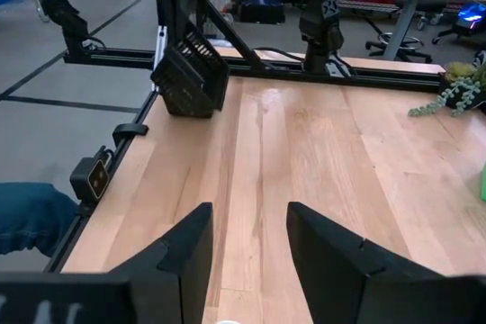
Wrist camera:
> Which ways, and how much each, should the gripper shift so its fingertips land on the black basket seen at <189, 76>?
Left: 6.9 centimeters, up: 1.8 centimeters, forward: 43.1 centimeters
